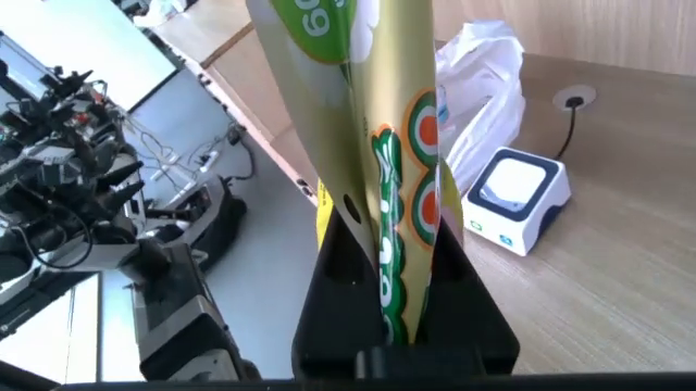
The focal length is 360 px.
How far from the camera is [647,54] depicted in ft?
1.633

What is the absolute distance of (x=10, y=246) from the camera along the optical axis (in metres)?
0.587

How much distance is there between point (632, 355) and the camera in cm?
34.3

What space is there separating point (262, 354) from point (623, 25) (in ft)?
4.994

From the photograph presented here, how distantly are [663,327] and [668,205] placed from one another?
0.478 feet

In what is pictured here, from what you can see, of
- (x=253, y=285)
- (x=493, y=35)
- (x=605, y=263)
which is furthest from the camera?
(x=253, y=285)

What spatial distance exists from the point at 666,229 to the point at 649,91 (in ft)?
0.737

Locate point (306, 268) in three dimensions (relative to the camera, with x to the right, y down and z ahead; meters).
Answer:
(-0.194, 0.343, 1.612)

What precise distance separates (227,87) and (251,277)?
3.753 feet

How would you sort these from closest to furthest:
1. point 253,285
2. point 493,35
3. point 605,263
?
point 605,263 → point 493,35 → point 253,285

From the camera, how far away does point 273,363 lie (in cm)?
140.9

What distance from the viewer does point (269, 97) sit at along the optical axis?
943 mm

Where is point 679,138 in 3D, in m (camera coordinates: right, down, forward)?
(0.417, -0.070, 0.445)

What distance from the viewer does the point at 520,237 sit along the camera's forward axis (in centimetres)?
43.5

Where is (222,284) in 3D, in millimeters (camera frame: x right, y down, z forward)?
(-677, 485, 1886)

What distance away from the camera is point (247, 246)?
195.3 cm

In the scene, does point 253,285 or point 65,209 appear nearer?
point 65,209

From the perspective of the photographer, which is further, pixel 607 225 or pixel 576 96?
pixel 576 96

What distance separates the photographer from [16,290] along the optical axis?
0.656 m

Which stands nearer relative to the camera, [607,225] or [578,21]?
[607,225]

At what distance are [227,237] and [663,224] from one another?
77.21 inches

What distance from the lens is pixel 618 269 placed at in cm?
39.3

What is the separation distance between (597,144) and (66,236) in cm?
88.1
